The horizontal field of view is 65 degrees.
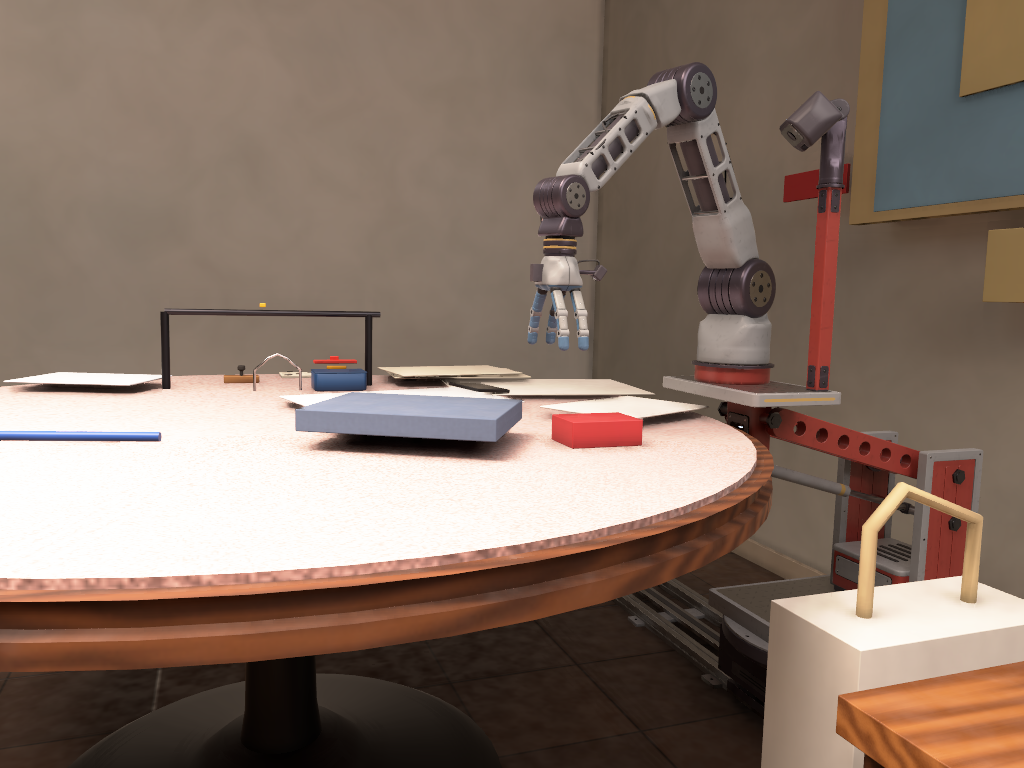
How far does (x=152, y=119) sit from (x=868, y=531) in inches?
137.97

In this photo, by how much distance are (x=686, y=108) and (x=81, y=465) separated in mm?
1198

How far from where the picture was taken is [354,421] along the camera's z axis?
124.6cm

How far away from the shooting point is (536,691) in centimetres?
208.0

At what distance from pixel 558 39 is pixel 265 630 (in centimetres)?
408.7

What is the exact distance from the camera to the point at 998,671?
107.0 cm

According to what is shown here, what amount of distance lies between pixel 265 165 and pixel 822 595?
3.274 metres

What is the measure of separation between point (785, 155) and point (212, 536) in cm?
269.2

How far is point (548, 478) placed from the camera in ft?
3.650

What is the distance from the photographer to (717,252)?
169.1cm

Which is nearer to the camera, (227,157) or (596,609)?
(596,609)

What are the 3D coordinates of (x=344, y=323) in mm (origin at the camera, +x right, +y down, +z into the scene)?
(-830, -300, 4013)

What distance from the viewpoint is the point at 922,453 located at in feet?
5.992

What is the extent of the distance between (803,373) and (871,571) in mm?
1728

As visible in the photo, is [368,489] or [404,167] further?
[404,167]

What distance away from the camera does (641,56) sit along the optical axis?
393.7 centimetres

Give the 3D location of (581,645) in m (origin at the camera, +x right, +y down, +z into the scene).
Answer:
(0.203, 0.762, 2.360)

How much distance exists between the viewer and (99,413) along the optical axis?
1.589 m

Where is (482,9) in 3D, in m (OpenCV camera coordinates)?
(-0.148, -1.884, 4.075)

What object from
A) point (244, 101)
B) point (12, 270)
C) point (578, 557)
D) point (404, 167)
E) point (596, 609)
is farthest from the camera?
point (404, 167)

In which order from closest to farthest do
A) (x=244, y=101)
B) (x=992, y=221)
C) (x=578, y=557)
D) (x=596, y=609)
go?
1. (x=578, y=557)
2. (x=992, y=221)
3. (x=596, y=609)
4. (x=244, y=101)

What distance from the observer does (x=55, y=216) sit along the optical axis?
3.537 m

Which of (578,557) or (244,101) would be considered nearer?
(578,557)
